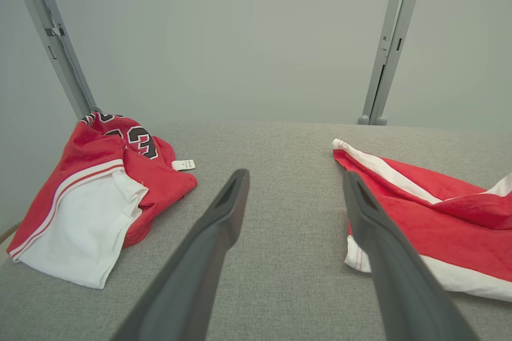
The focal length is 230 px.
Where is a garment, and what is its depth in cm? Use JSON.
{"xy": [112, 184], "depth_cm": 27.3}
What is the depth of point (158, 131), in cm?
46.1
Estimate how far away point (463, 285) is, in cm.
21.3
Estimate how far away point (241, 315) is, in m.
0.21
